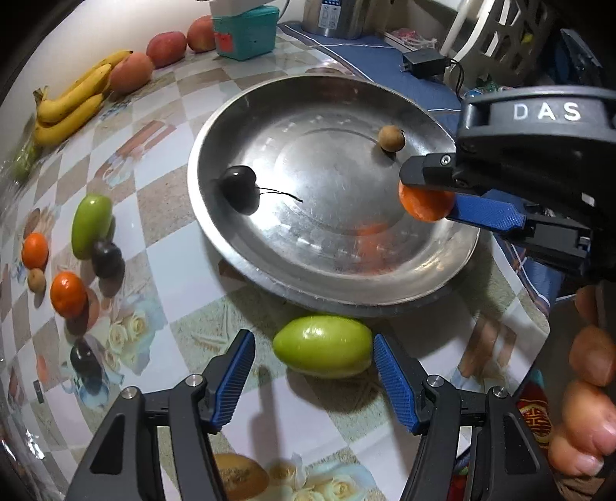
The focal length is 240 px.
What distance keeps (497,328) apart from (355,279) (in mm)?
140

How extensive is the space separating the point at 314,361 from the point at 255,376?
4.8cm

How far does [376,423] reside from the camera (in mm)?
127

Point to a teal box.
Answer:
[244,32]

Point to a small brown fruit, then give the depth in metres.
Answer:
[391,138], 0.176 metres

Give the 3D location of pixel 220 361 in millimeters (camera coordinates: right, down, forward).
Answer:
(-36, 36, 85)

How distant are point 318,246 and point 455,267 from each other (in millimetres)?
96

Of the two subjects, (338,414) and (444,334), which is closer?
(338,414)

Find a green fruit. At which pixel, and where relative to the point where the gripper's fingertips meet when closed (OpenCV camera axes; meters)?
(323, 345), offset (0.006, 0.001, -0.022)

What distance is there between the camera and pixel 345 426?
12.6 centimetres

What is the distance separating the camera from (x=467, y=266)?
0.135m

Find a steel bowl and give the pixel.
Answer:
[454,265]

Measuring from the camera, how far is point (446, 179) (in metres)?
0.085

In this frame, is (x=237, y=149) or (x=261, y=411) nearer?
(x=261, y=411)

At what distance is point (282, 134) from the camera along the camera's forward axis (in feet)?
0.613

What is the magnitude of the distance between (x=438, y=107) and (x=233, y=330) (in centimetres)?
37.2

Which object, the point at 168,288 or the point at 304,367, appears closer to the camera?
the point at 304,367

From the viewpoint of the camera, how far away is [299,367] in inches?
4.41

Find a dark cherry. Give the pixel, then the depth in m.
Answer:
(239, 188), 0.151 m

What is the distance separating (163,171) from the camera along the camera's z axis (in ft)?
0.541

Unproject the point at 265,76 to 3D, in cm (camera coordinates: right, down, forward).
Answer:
(-5.7, -23.8, 21.4)

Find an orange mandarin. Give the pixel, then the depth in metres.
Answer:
[425, 202], 0.119 metres

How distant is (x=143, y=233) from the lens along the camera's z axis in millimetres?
149
